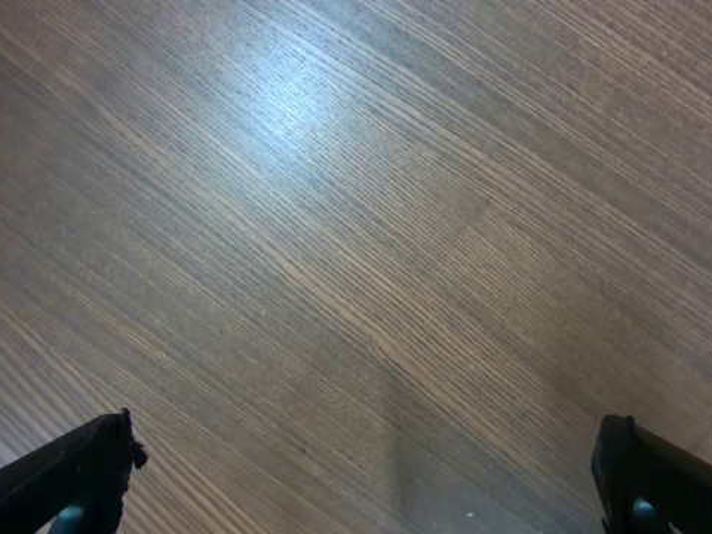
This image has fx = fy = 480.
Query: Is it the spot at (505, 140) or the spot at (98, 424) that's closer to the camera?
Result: the spot at (98, 424)
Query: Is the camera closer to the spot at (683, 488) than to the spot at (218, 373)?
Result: yes
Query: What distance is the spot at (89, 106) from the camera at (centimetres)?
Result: 27.2 cm
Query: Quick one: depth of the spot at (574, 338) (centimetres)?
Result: 24.8 cm
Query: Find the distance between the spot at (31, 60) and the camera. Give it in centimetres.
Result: 27.5 cm
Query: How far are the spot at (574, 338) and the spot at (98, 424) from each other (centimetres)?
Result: 22.7 cm
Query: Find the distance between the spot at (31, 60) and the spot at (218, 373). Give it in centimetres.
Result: 20.7 cm
